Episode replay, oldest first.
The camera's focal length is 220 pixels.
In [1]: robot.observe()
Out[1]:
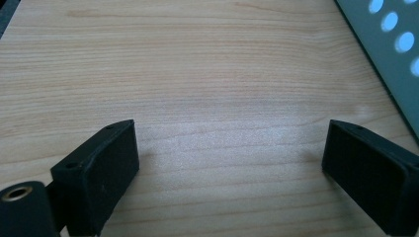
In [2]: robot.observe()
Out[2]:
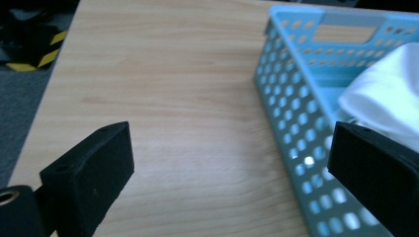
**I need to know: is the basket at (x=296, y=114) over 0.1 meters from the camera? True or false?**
true

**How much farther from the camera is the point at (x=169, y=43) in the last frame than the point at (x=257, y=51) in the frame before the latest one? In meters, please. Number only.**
0.152

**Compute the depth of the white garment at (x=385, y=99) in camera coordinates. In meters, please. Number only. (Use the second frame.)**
0.195

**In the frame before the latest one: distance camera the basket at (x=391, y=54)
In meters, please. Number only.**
0.111

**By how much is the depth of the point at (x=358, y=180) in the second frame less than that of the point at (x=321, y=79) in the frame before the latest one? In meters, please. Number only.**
0.046

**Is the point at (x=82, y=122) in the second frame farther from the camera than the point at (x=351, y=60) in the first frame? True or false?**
true

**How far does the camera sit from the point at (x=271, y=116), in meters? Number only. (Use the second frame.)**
0.224

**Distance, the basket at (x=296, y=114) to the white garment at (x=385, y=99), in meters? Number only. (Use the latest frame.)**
0.093

